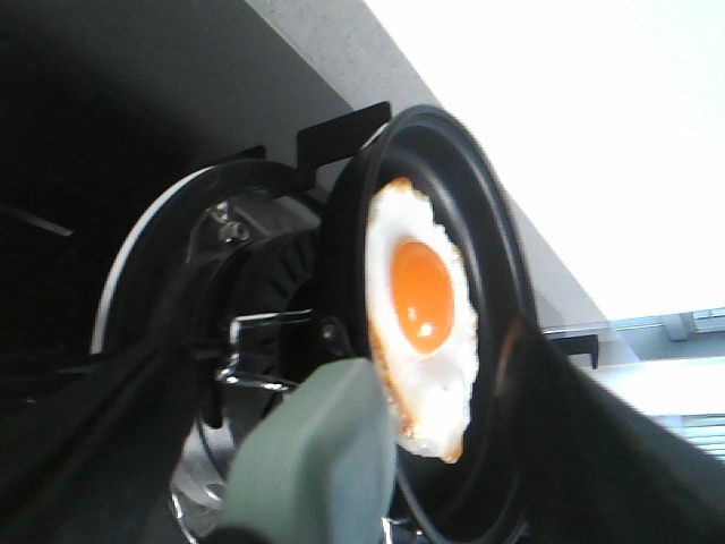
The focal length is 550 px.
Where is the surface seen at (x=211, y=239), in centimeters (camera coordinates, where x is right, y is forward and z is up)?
(-5.7, 20.9, 0.3)

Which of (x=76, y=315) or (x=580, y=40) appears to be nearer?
(x=76, y=315)

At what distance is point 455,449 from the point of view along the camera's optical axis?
0.215 metres

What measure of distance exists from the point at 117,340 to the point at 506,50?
14.66 inches

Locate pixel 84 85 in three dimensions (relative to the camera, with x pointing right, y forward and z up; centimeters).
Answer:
(-9.4, 18.8, 5.4)

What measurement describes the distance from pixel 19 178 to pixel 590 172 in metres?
0.565

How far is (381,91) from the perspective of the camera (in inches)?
15.69

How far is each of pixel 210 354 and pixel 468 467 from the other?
0.138 meters

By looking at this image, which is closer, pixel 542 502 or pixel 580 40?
pixel 542 502

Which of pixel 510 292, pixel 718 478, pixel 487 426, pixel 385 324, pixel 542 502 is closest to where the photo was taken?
pixel 718 478

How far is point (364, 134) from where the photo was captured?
23.5 cm

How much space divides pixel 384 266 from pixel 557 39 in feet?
1.030

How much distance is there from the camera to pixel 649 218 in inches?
27.90

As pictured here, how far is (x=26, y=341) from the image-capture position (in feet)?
0.512

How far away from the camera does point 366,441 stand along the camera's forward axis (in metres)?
0.108

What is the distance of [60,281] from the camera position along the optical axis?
0.547 ft

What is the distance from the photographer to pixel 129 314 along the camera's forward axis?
0.560ft

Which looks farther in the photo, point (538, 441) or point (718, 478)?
point (538, 441)

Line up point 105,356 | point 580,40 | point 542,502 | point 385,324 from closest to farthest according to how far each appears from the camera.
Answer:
point 542,502
point 105,356
point 385,324
point 580,40

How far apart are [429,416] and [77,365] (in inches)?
4.59

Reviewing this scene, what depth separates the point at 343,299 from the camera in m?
0.155

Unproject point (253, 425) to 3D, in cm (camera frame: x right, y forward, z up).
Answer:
(-3.5, 17.7, -5.6)

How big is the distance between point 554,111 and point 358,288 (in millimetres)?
415
